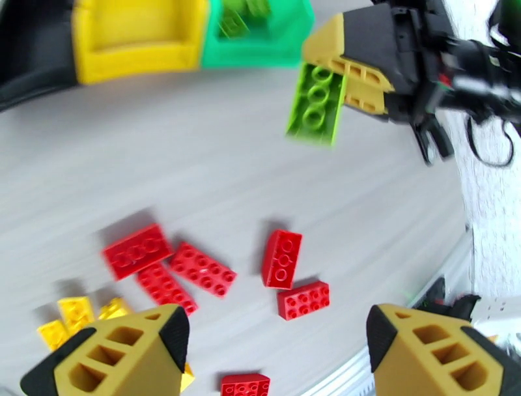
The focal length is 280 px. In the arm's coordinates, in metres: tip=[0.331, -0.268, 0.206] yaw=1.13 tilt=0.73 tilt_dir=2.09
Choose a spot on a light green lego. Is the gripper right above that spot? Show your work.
Light green lego: at (321, 90)
Spot straight below the gripper: (184, 261)
Offset right in the picture ≈ 0.062 m
Offset up in the picture ≈ 0.127 m
Picture right, in the arm's axes = (cos(yaw), sin(yaw)) = (cos(1.13), sin(1.13)) = (0.427, 0.904)
Picture up, in the arm's axes = (-sin(yaw), cos(yaw)) = (-0.904, 0.427)
Move = offset right * picture right + offset up * picture up = 0.062 * (0.427, 0.904) + 0.127 * (-0.904, 0.427) = (-0.088, 0.110) m
New position = tip + move = (0.331, -0.268) + (-0.088, 0.110) = (0.243, -0.158) m
Distance to move = sqrt((-0.088)^2 + 0.110^2) = 0.141 m
Lined up (within 0.02 m)? 0.141 >= 0.02, so no
